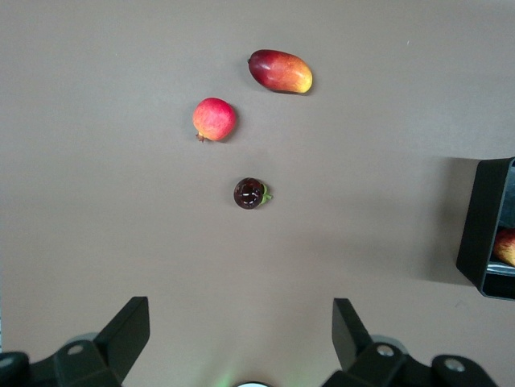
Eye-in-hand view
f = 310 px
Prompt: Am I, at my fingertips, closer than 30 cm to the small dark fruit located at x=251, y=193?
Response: no

